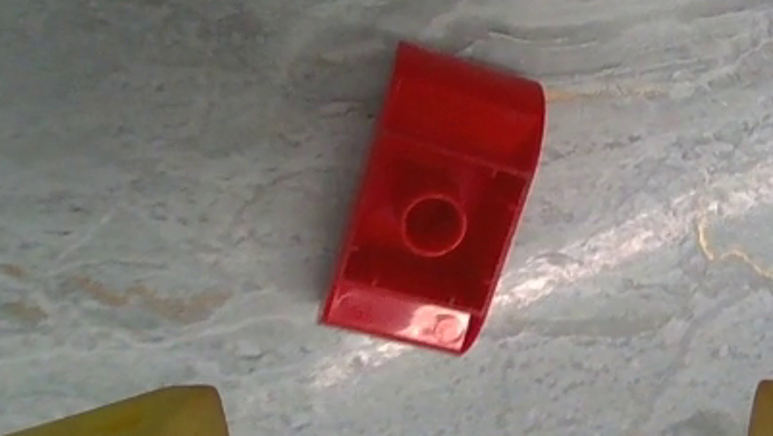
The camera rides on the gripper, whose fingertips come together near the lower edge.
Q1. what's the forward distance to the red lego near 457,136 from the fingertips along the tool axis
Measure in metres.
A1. 0.065

